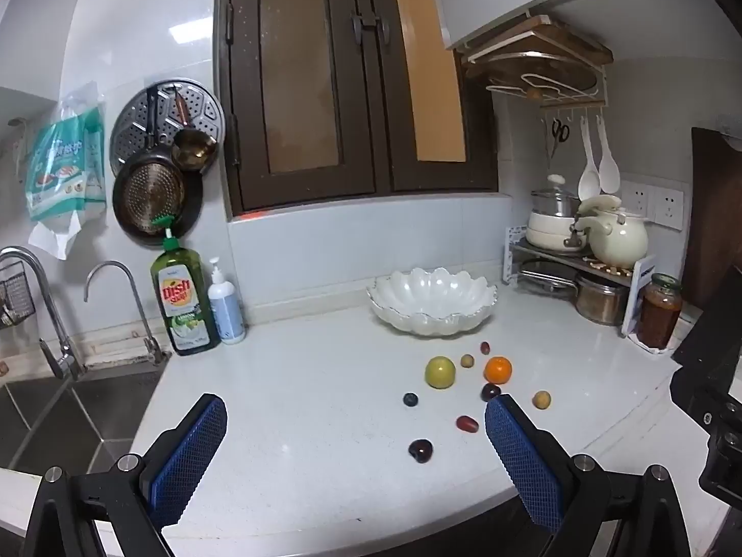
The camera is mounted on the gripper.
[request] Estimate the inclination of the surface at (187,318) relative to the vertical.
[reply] Roughly 1 deg.
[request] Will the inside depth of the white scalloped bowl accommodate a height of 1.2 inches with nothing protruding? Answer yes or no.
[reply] Yes.
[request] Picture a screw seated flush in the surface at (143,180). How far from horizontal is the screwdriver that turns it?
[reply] Roughly 2 deg.
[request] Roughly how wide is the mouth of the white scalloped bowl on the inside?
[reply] Roughly 10.5 inches.
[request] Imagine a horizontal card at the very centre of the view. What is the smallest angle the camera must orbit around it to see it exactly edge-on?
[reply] Roughly 18 deg.
